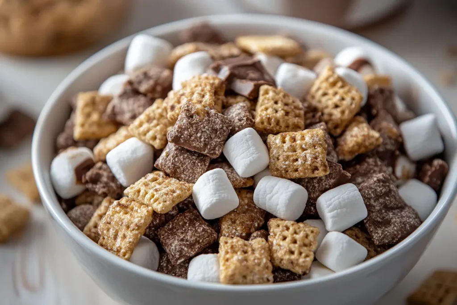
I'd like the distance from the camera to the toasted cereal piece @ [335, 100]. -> It's about 30.7 cm away.
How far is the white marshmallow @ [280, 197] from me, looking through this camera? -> Maybe 27.5 cm.
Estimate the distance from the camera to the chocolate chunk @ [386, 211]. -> The depth is 28.8 cm.
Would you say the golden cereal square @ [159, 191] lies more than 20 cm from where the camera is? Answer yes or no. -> Yes
